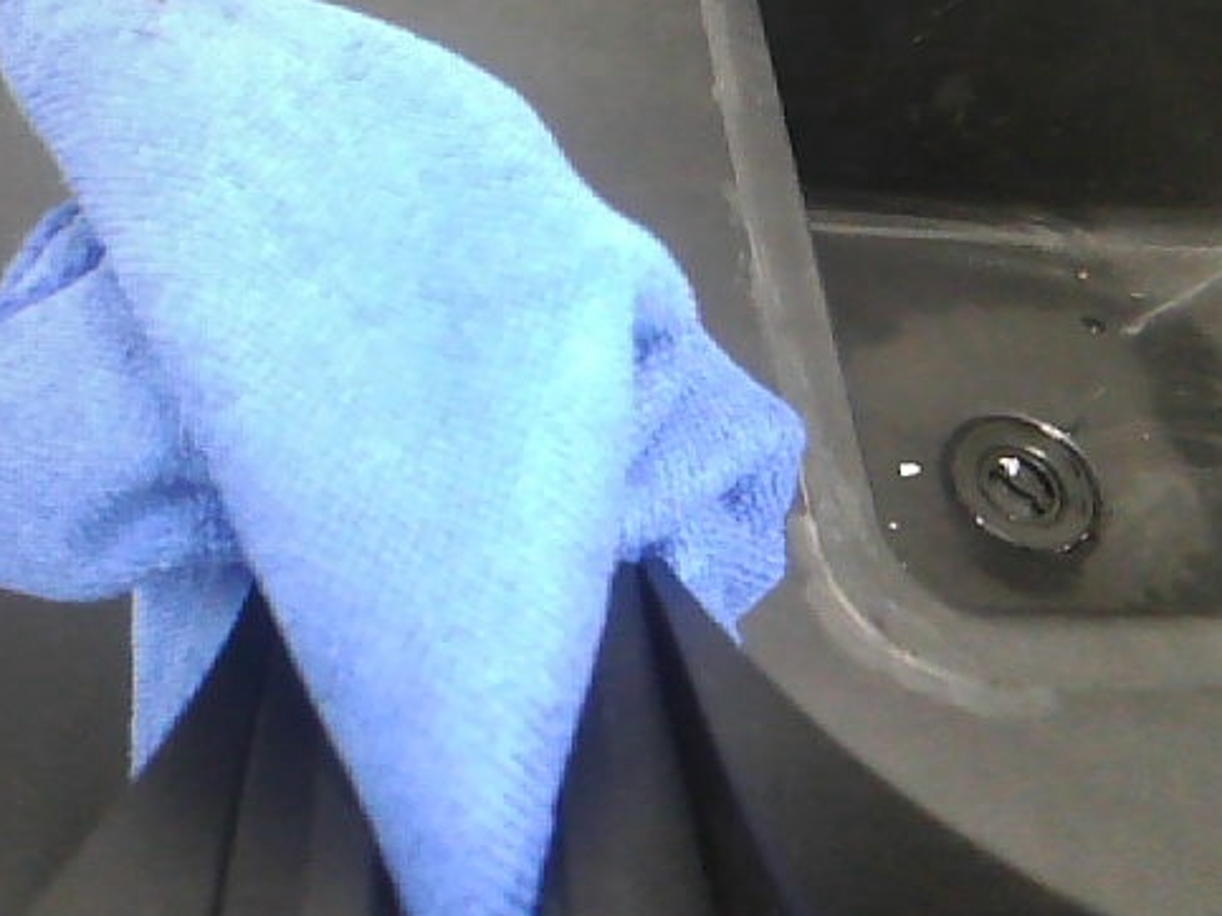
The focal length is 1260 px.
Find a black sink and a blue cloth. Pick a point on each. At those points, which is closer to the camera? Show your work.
Black sink: pixel (1020, 259), depth ≈ 84.4 cm
Blue cloth: pixel (337, 411), depth ≈ 10.8 cm
Comparison: 10.8 < 84.4
Closer: blue cloth
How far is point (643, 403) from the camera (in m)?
0.122
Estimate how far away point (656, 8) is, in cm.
52.0
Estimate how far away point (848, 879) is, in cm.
7.2
